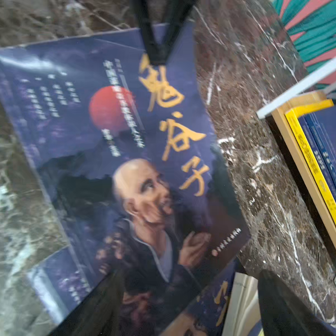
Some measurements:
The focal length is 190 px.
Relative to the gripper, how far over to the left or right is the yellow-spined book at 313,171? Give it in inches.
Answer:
7.3 inches right
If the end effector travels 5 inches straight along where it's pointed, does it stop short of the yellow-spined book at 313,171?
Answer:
yes
